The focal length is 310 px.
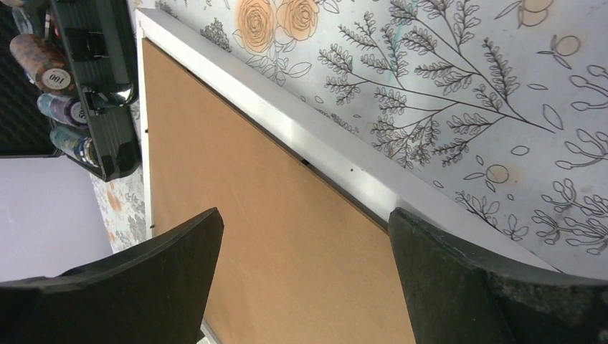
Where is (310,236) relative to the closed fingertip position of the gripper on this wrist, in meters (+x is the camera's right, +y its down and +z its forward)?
(0.003, 0.020, 0.047)

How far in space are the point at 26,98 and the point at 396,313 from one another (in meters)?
0.609

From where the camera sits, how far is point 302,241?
7.99 inches

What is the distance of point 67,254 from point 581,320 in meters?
0.929

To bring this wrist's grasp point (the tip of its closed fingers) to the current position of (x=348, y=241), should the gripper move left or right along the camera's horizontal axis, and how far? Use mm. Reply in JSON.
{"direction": "right", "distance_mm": 24}

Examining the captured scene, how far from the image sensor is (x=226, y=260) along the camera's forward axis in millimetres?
292

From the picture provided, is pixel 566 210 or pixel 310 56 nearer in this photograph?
pixel 566 210

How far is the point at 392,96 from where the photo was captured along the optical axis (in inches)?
6.32

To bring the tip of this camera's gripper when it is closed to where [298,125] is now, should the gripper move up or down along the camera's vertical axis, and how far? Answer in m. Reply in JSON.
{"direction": "up", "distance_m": 0.047}

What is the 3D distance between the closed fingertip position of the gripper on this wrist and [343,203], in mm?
28

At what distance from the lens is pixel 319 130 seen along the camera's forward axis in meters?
0.178

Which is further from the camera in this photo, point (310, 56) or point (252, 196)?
point (252, 196)

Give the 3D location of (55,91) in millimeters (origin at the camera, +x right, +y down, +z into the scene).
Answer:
(-294, -99, 359)

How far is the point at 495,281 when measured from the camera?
6.5 centimetres

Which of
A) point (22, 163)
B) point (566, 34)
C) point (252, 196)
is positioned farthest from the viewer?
point (22, 163)

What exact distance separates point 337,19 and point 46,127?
558 millimetres

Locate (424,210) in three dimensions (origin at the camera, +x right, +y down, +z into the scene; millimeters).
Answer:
(55, 16, 146)

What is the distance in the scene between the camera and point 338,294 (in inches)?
7.67

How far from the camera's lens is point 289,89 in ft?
0.679

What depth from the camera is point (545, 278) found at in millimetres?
62

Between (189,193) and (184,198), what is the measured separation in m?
0.016

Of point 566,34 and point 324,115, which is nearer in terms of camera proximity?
point 566,34

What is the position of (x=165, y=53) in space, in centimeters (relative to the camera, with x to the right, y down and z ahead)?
(-11.7, -10.1, 25.5)

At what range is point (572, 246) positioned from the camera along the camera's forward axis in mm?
128

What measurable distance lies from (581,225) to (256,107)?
0.172 metres

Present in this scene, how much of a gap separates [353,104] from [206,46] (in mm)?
131

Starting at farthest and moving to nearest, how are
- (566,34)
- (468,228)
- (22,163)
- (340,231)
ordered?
(22,163)
(340,231)
(468,228)
(566,34)
